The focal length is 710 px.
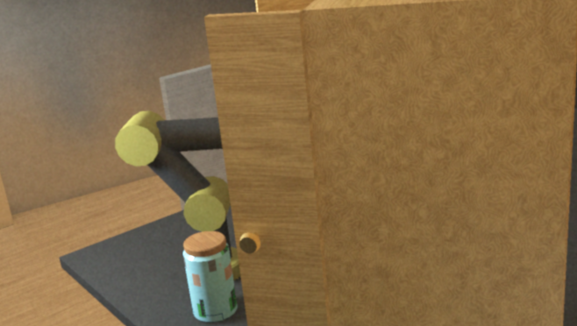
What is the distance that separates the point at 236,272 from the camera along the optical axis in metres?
1.403

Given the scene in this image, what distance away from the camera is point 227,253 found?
1251 millimetres

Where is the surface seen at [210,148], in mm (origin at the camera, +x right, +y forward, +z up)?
(-150, 1372, 28)

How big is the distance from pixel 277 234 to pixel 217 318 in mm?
402

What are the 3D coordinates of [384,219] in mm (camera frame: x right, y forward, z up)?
(121, 888, -71)

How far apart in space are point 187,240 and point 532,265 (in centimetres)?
62.0

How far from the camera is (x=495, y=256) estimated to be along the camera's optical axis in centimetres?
87.4

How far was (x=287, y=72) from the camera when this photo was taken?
83.8 centimetres

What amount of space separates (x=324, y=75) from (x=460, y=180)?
0.672ft

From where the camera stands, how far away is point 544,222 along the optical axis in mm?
843

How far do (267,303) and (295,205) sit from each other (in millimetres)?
161

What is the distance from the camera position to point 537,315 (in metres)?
0.892

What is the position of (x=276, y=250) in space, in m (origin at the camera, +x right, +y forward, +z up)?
(-0.016, 0.936, -0.115)

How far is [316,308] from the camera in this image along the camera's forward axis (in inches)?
37.49

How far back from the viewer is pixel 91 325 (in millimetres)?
2795

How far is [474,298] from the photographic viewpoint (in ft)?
2.959
